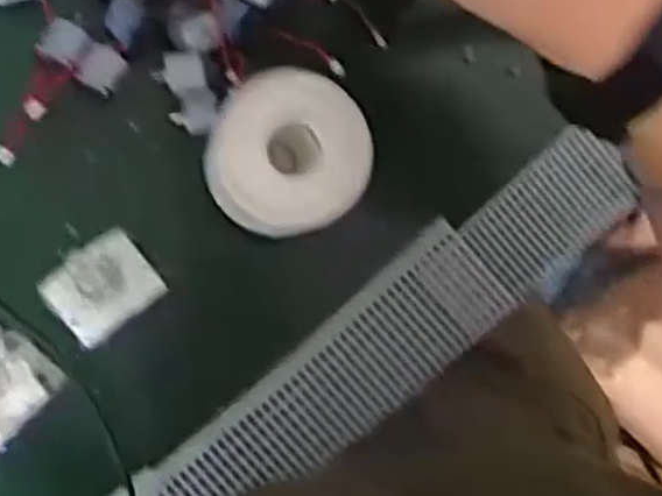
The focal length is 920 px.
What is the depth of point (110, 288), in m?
0.422
